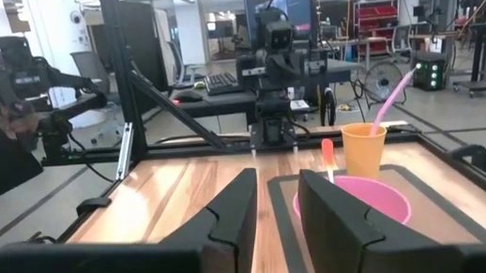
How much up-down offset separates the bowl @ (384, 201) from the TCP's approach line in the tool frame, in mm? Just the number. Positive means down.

+195

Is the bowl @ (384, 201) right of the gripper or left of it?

right

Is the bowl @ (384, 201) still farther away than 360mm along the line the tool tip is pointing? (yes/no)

no

